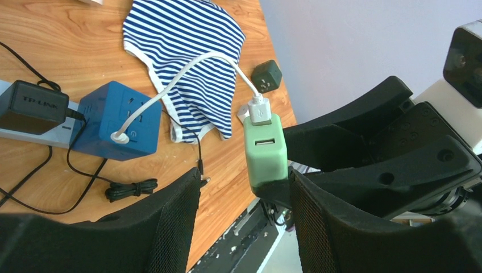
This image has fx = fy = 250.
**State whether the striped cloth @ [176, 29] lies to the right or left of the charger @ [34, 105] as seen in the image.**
right

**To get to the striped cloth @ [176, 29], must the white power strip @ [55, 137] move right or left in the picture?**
right

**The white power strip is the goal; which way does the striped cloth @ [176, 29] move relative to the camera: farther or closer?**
closer

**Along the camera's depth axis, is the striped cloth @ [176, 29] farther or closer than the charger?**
farther

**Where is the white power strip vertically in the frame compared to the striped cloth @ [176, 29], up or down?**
down

